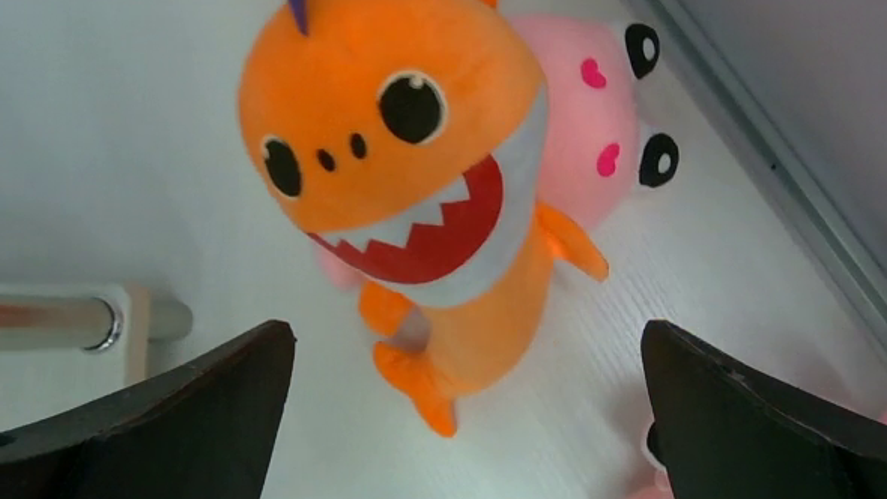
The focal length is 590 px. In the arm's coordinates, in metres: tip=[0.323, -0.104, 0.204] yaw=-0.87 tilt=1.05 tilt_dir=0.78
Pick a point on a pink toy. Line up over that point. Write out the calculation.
Pink toy: at (596, 125)
Spot straight below the gripper: (506, 340)
Offset right in the image ≈ 0.041 m
Offset up in the image ≈ 0.099 m
Image right, in the arm's axes = (cos(yaw), sin(yaw)) = (cos(-0.87), sin(-0.87)) = (0.645, -0.764)
Image up, in the arm's axes = (-sin(yaw), cos(yaw)) = (0.764, 0.645)
Move = offset right · image right + offset up · image up = 0.041 · (0.645, -0.764) + 0.099 · (0.764, 0.645) = (0.102, 0.033) m
Target = tip + move = (0.323, -0.104) + (0.102, 0.033) = (0.425, -0.071) m
Length of the move = √(0.102² + 0.033²) = 0.107 m
Lined up to begin with (within 0.02 m)? 0.107 ≥ 0.02, so no
